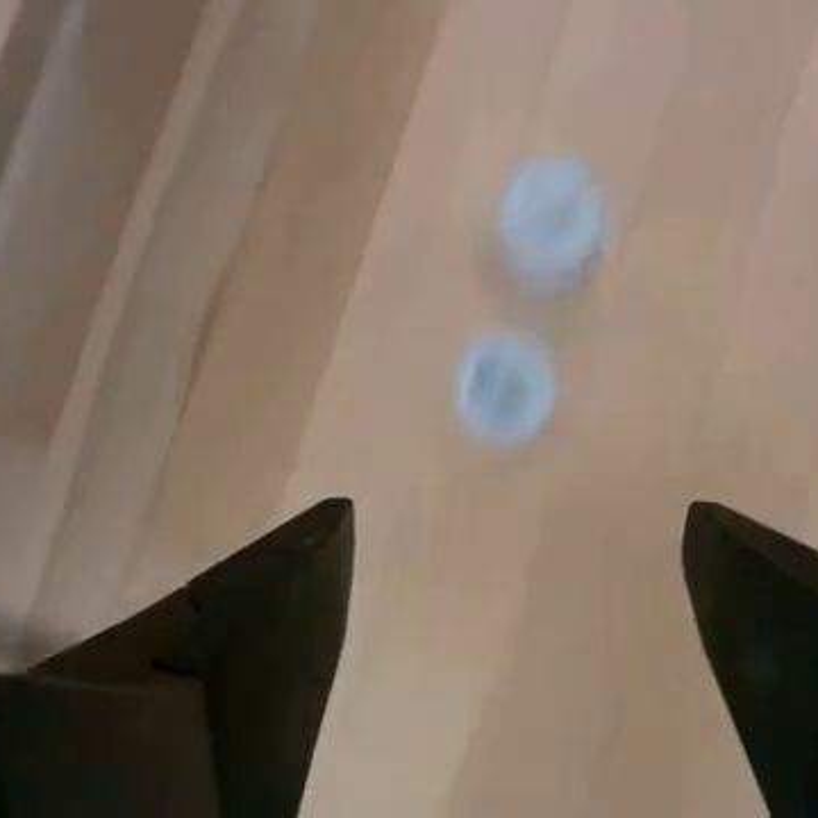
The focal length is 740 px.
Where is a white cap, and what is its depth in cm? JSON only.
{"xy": [553, 203], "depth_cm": 22.5}
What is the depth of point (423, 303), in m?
0.28
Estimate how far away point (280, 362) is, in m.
0.28
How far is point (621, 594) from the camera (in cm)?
26.7
